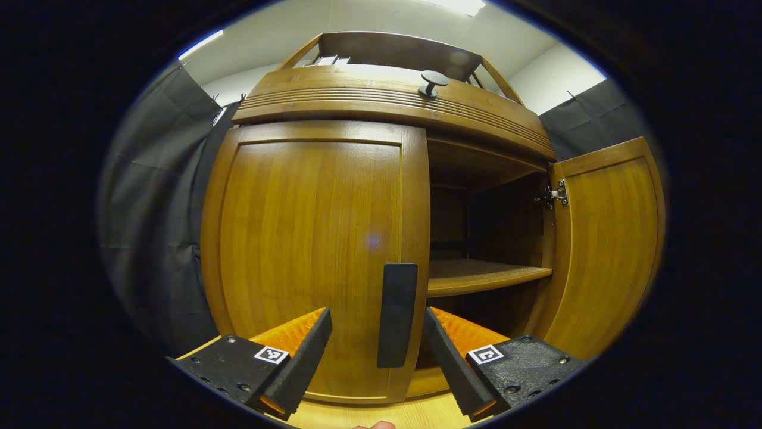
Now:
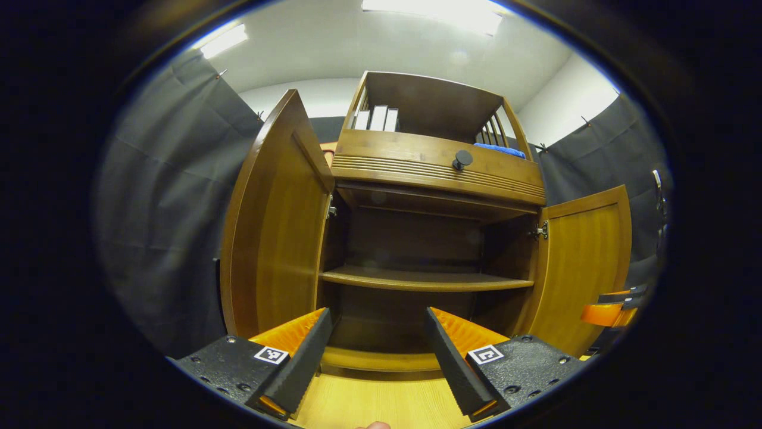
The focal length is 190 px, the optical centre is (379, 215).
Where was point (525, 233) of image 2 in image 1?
[533, 201]
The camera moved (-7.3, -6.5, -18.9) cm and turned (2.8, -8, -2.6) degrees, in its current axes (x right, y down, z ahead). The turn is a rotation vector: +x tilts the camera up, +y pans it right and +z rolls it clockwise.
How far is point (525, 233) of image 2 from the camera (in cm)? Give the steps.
In image 1: (533, 201)
Lens distortion: too large to triangulate
Depth by eye ≈ 44.9 cm
